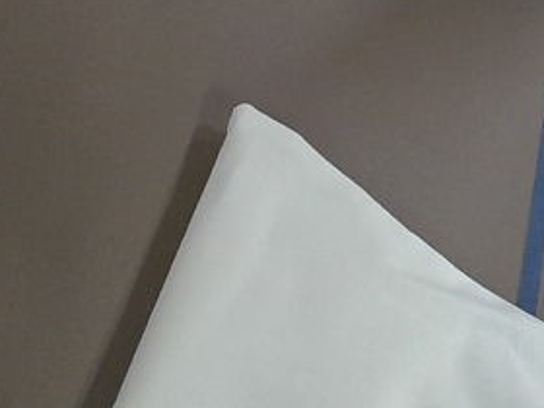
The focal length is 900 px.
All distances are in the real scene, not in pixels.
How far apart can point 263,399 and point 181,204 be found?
6.7cm

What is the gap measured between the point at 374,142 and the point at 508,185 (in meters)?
0.064

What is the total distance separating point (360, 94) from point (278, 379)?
0.370ft

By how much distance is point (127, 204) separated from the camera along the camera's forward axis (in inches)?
11.26

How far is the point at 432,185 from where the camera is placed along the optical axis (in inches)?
13.59

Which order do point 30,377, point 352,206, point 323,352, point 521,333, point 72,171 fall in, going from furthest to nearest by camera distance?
1. point 521,333
2. point 352,206
3. point 323,352
4. point 72,171
5. point 30,377

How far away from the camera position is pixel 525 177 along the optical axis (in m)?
0.369

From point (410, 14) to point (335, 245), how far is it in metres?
0.108

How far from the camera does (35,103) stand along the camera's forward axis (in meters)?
0.280

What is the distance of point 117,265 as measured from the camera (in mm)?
280

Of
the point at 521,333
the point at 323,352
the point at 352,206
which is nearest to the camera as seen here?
the point at 323,352

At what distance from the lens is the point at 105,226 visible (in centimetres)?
28.1

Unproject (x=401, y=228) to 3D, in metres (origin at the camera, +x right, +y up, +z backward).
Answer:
(0.047, -0.009, -0.332)

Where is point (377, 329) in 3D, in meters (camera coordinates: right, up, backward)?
(0.037, -0.043, -0.317)

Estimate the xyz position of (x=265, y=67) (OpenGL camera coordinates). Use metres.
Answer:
(-0.002, 0.049, -0.324)

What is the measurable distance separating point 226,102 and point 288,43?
0.122 feet

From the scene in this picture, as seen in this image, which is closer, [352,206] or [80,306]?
[80,306]

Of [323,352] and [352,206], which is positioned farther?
[352,206]

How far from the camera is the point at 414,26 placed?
0.362m

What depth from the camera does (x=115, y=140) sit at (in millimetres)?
290

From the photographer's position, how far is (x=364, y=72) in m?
0.344

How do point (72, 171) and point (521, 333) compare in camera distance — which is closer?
point (72, 171)

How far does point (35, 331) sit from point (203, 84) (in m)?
0.101
